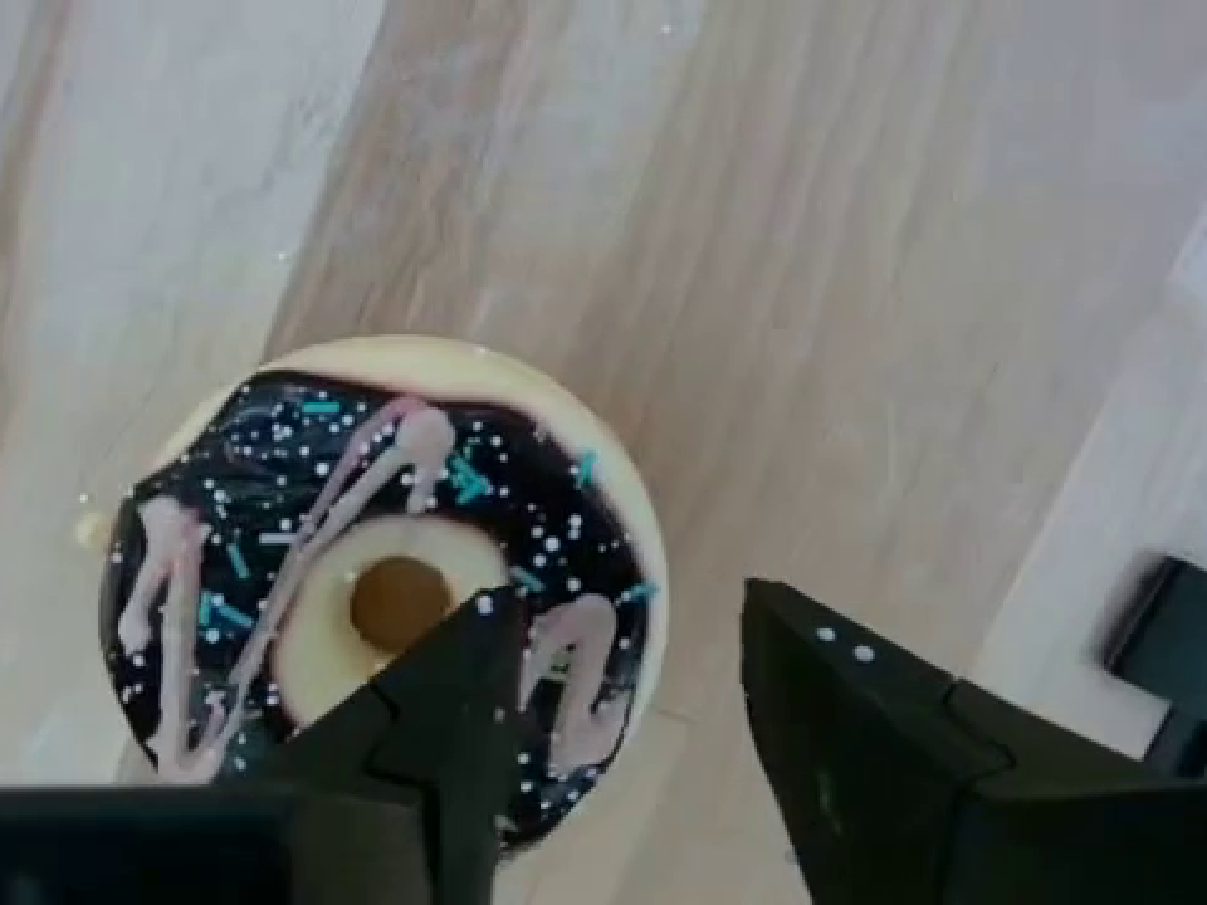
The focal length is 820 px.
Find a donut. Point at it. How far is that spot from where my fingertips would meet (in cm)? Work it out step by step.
Where the fingertips would meet: at (623, 604), depth: about 11.0 cm
Donut: at (393, 486), depth: about 10.9 cm
Forward = object depth - fingertip depth = 10.9 - 11.0 = -0.1 cm
Right of the fingertips: about -3.1 cm
Down from the fingertips: about -1.6 cm
Total distance = sqrt(forward^2 + right^2 + down^2) = sqrt((-0.1)^2 + (-3.1)^2 + (-1.6)^2) = 3.5 cm
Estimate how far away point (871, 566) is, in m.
0.147
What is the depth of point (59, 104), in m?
0.123
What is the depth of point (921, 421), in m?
0.142
